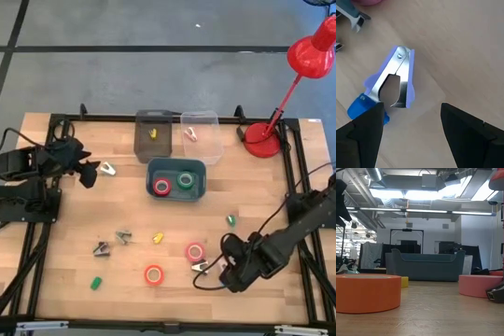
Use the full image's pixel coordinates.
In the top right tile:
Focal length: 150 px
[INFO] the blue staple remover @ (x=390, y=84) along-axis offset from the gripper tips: 0.047 m
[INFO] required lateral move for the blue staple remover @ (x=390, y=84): left
